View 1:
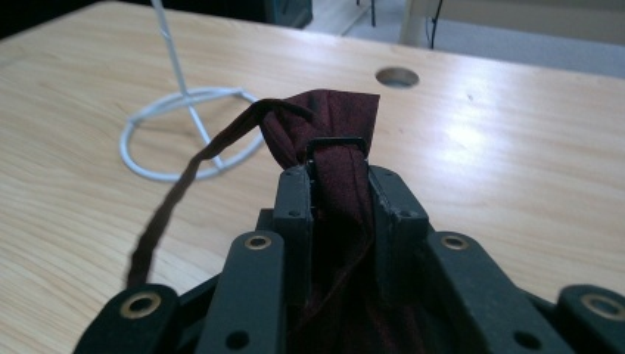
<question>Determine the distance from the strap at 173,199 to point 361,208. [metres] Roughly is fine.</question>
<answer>0.20 m</answer>
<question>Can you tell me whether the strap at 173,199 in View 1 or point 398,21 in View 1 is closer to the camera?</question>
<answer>the strap at 173,199 in View 1</answer>
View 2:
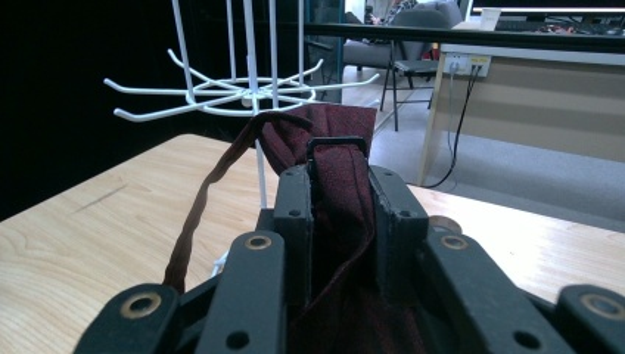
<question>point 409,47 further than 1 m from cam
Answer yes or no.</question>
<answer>yes</answer>
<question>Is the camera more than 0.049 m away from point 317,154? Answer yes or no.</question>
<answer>yes</answer>
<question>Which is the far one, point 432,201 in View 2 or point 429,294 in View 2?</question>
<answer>point 432,201 in View 2</answer>
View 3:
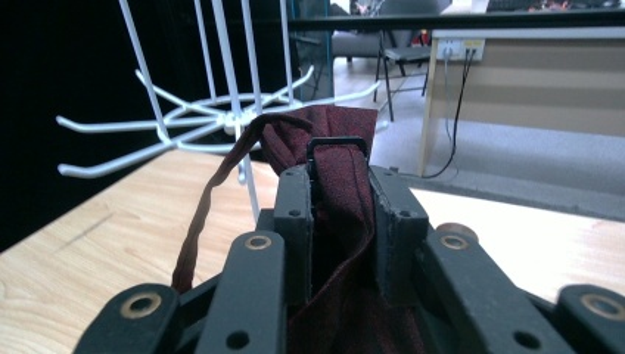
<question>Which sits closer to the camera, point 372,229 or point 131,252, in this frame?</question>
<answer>point 372,229</answer>
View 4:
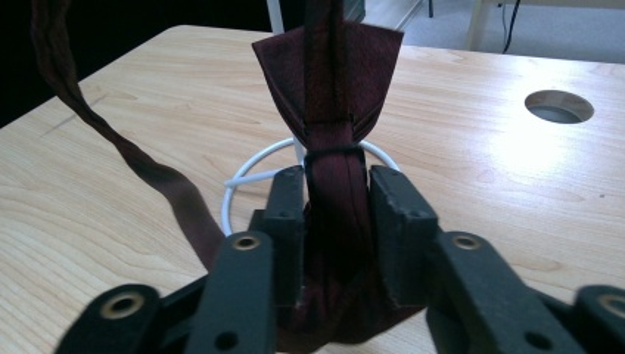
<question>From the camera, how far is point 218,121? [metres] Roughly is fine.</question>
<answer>0.32 m</answer>
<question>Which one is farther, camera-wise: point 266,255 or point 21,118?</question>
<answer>point 21,118</answer>
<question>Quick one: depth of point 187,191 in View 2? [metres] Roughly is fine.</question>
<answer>0.50 m</answer>
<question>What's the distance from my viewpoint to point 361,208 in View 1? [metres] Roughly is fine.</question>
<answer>0.09 m</answer>
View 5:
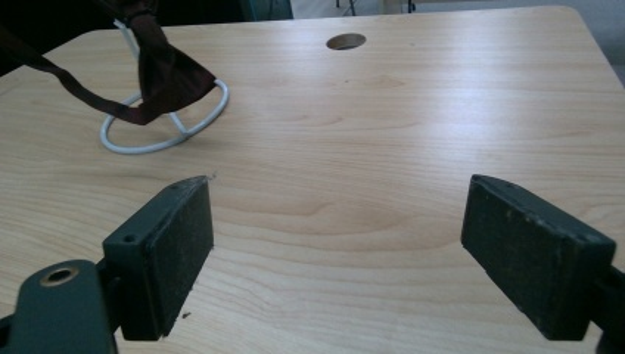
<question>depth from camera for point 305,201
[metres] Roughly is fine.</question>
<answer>0.22 m</answer>
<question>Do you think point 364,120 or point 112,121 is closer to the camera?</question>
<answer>point 364,120</answer>
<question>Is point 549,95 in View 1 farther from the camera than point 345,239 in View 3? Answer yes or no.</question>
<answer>yes</answer>
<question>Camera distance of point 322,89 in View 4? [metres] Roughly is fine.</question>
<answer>0.10 m</answer>
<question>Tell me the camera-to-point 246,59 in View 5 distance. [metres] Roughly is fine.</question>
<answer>0.40 m</answer>
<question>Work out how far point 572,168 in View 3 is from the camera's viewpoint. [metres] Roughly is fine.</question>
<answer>1.60 m</answer>
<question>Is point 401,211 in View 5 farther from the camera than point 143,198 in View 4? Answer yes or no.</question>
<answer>no</answer>
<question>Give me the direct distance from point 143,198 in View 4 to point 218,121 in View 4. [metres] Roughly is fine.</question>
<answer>0.10 m</answer>
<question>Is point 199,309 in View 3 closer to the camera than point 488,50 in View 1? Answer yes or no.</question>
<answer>yes</answer>
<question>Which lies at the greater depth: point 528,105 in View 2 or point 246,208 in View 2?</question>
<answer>point 528,105 in View 2</answer>
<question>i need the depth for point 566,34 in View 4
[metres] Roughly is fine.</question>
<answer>1.62 m</answer>
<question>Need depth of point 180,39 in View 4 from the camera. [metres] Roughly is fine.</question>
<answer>0.49 m</answer>
